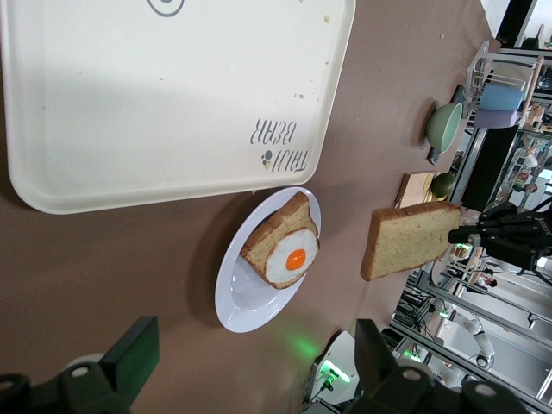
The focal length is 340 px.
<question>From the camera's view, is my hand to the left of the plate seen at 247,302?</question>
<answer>no</answer>
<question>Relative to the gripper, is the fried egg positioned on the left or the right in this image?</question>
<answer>right</answer>
